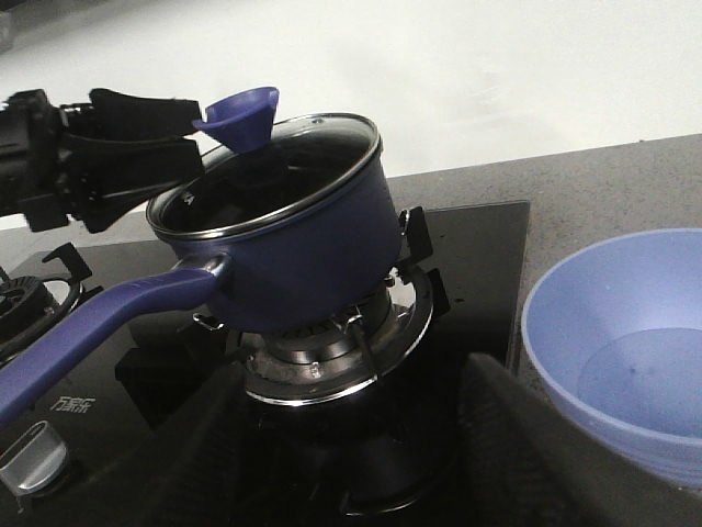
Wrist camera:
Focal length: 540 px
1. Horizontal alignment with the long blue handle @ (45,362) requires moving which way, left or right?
left
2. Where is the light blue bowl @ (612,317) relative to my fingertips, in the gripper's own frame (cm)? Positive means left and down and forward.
-15.2, 7.6, 18.2
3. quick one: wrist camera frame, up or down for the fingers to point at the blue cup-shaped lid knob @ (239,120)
up
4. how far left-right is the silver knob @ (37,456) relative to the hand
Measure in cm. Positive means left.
23.1
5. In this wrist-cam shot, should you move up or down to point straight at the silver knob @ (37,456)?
down
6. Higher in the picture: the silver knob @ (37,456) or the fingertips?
the fingertips
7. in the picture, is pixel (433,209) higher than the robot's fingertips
yes
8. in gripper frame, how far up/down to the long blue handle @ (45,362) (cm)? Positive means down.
4.3
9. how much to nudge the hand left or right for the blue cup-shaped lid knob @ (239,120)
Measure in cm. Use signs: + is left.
7.3
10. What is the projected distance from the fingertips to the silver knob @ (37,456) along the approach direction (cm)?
22.5
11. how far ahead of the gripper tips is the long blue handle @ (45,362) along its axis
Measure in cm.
8.4
